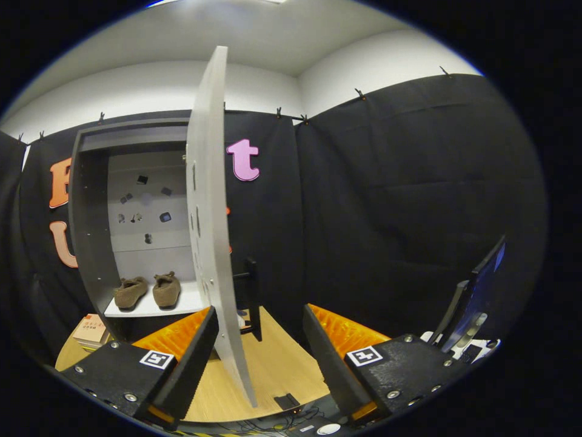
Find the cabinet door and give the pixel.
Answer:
(210,230)

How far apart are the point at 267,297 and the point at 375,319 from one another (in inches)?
23.35

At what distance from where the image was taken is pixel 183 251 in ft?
2.192

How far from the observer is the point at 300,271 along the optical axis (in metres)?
1.078

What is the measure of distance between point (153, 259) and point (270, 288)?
2.069 feet

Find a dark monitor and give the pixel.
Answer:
(477, 291)

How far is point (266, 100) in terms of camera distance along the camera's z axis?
1.062 metres

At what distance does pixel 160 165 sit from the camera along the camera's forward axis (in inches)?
24.57

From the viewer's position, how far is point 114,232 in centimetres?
51.5

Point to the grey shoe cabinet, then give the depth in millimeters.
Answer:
(92,243), 342 millimeters

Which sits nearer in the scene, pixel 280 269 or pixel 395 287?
pixel 395 287

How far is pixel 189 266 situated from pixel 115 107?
1.083m

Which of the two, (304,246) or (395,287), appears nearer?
(395,287)

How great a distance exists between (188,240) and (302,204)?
0.633 m

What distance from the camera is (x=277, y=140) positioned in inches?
40.54

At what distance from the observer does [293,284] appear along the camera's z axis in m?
1.061

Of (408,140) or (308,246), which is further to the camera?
(308,246)

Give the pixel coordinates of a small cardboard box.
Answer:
(89, 331)

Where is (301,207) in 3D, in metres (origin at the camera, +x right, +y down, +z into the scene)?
(0.056, -0.066, 1.077)

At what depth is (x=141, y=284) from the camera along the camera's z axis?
1.509 feet

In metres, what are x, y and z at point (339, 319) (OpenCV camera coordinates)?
(0.035, 0.075, 0.113)
